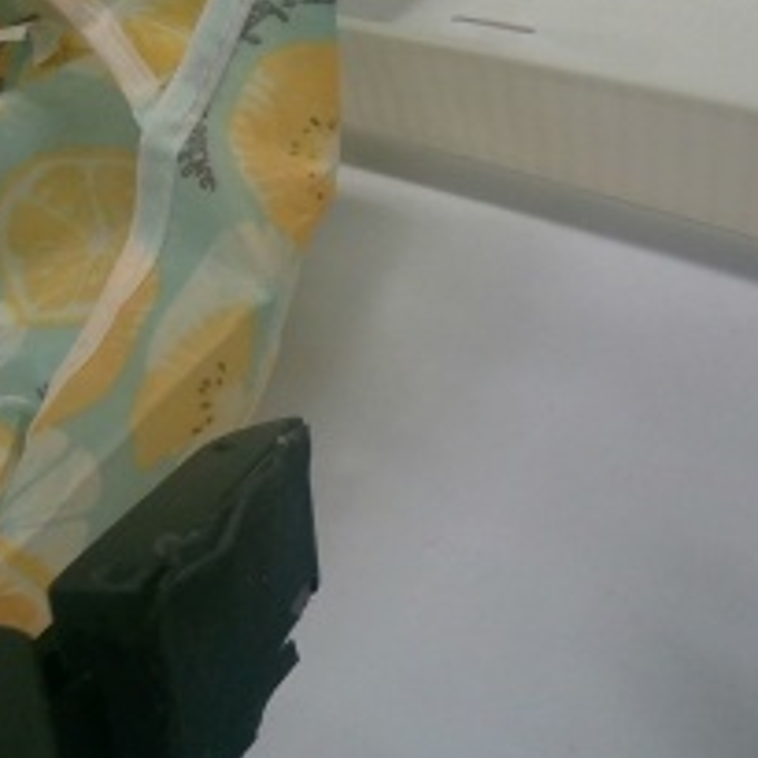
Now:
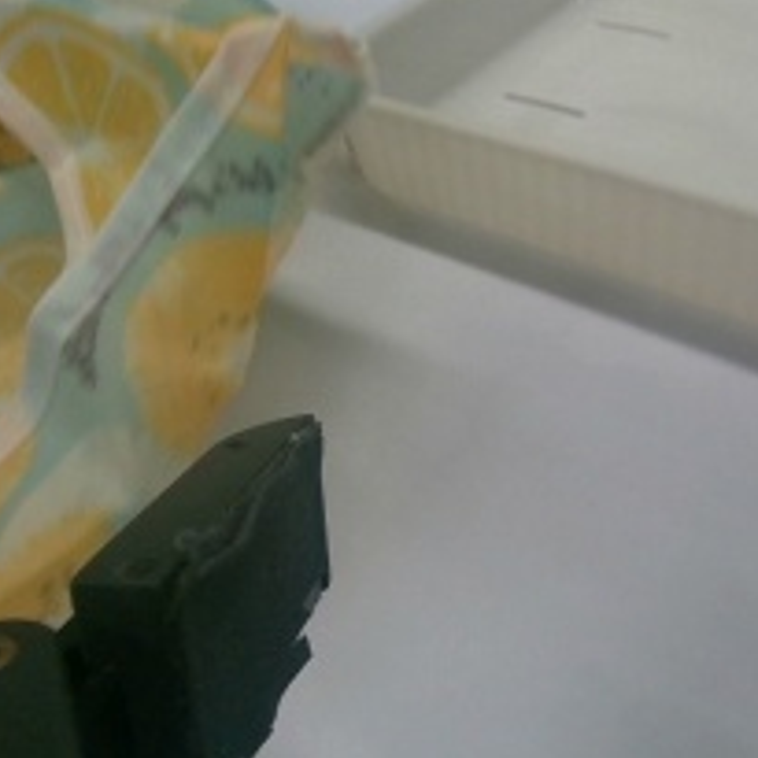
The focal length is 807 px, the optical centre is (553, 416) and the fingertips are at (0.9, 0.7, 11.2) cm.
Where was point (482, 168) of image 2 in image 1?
[448, 84]
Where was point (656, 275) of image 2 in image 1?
[632, 184]
